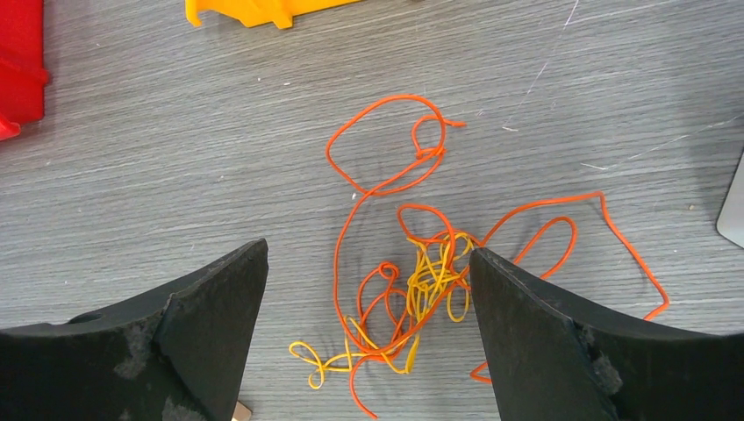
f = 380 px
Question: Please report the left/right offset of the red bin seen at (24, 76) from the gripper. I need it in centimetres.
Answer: left 26.3 cm

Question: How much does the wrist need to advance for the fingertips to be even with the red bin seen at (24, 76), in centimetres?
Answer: approx. 17.7 cm

